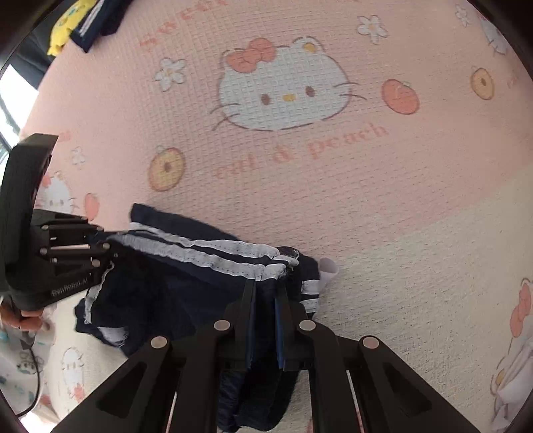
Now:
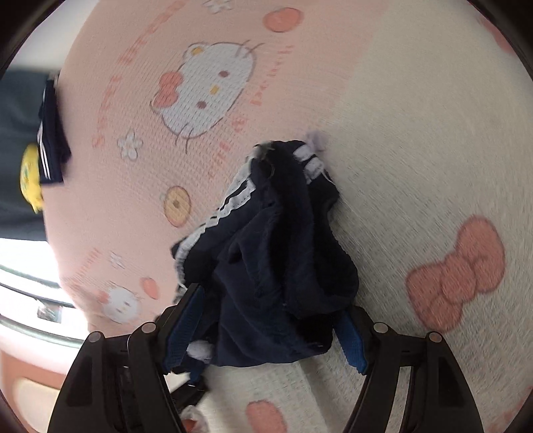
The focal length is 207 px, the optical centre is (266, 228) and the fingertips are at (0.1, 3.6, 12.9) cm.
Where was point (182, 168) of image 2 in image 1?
[197, 140]
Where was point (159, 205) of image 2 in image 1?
[150, 152]
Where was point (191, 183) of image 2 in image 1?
[195, 162]
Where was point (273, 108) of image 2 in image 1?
[323, 178]
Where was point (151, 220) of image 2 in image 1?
[133, 157]
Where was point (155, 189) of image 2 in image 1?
[159, 135]
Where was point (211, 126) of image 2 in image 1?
[256, 129]
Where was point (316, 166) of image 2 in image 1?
[312, 306]
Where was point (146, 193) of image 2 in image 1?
[148, 130]
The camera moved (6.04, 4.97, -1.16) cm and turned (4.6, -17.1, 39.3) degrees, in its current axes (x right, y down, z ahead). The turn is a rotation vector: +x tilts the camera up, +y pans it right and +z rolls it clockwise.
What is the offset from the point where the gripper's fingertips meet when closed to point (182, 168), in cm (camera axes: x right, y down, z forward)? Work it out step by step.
Match in image 1: (197, 140)
Lens distortion: large, but it mostly cancels out here
Without the rotation = (197, 140) rotated by (-4.6, 17.1, -39.3) degrees = (227, 202)
Disparity in x = 227 - 182 = 45 px
Pixels from centre = 227 - 266 = -39 px
Depth = (focal length · move right - pixels from centre · move ahead) / disparity = (207 · 6.04 - (-39) · (-1.16)) / 45 = (1250.28 - 45.24) / 45 = 1205.04 / 45 = 26.8 cm
Right of the camera ≈ -11.9 cm
Down from the camera ≈ -8.5 cm
Offset = (right, down, depth) - fingertips = (-11.9, -8.5, 26.8) - (0.1, 3.6, 12.9) = (-12.0, -12.1, 13.9) cm
Is that point where the fingertips would close? no
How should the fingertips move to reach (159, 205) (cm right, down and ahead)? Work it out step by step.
Match in image 1: (150, 152)
Lens distortion: too large to triangulate
Depth ≈ 28.9 cm
Right of the camera ≈ -16.6 cm
Down from the camera ≈ -3.6 cm
Offset = (right, down, depth) - fingertips = (-16.6, -3.6, 28.9) - (0.1, 3.6, 12.9) = (-16.7, -7.2, 16.0) cm
Is that point where the fingertips would close? no
